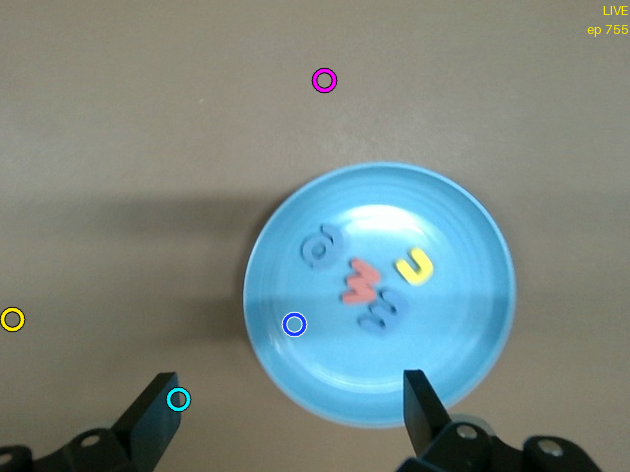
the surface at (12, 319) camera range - 29 centimeters
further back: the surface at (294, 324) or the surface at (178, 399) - the surface at (294, 324)
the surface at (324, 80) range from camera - 28 centimeters
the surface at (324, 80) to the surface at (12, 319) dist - 30 centimeters
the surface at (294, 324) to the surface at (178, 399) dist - 15 centimeters
